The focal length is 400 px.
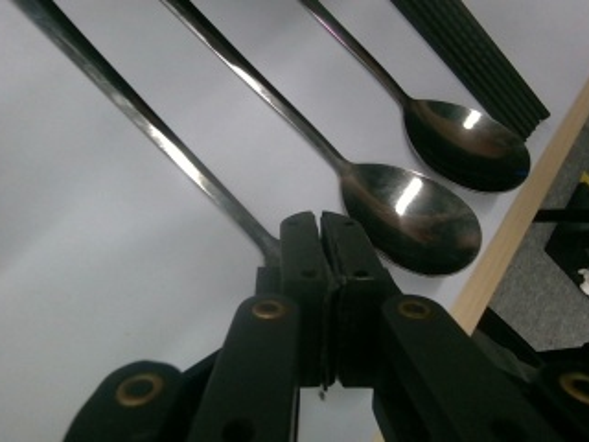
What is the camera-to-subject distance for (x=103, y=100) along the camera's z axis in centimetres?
12.1

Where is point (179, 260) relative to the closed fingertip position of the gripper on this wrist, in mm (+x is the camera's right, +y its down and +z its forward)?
(-40, 4, 5)

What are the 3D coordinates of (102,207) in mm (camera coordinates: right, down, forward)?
(-56, -4, 114)

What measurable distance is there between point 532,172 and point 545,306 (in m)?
1.20

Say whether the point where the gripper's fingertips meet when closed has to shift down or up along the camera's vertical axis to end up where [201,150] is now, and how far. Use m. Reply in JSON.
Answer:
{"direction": "up", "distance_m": 0.030}

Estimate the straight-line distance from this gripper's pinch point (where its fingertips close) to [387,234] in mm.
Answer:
33

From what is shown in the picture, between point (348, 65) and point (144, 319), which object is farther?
point (348, 65)

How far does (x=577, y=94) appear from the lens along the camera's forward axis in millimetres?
208

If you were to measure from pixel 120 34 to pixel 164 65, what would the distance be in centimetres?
1.7

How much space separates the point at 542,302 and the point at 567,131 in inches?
45.64

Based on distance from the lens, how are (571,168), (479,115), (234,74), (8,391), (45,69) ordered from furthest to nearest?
1. (571,168)
2. (479,115)
3. (234,74)
4. (45,69)
5. (8,391)

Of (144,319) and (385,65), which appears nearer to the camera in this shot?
(144,319)

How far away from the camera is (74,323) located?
0.342 feet

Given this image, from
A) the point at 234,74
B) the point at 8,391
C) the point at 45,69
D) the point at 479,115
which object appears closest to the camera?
the point at 8,391

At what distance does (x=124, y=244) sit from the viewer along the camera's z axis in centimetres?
11.4

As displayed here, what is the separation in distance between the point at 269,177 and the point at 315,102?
3.7cm

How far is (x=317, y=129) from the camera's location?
0.15 meters

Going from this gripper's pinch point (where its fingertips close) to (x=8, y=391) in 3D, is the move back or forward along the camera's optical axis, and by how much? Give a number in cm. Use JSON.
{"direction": "back", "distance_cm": 1.8}

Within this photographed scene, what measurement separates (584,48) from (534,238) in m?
1.17

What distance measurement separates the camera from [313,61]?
6.03 inches

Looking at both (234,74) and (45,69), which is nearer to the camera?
(45,69)

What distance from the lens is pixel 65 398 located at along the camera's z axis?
0.325 ft

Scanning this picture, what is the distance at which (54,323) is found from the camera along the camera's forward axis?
0.10 meters

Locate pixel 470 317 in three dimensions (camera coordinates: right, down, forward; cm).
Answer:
(6.7, 3.7, 15.5)

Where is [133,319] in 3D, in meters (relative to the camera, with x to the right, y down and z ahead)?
(-0.045, 0.028, 0.110)

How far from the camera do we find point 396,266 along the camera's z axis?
132mm

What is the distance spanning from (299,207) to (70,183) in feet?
0.23
